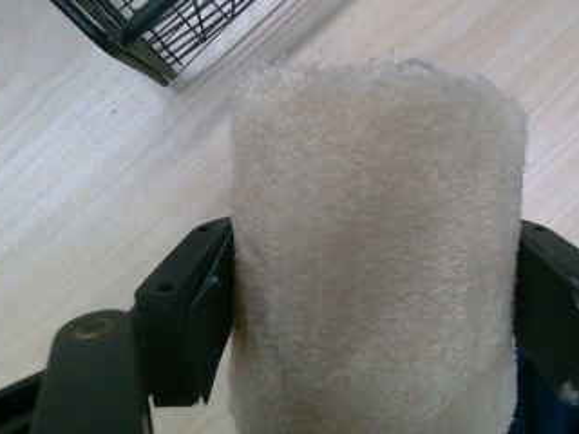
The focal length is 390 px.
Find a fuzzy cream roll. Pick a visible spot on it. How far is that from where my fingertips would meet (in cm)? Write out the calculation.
Where the fingertips would meet: at (362, 243), depth ≈ 11.4 cm
Fuzzy cream roll: at (377, 245), depth ≈ 7.2 cm
Forward = object depth - fingertip depth = 7.2 - 11.4 = -4.2 cm
Right of the fingertips ≈ -0.1 cm
Down from the fingertips ≈ -0.2 cm
Distance = √(forward² + right² + down²) = √((-4.2)² + (-0.1)² + (-0.2)²) = 4.2 cm
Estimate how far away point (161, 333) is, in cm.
6.5
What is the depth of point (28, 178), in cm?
15.3
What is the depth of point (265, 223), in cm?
7.5
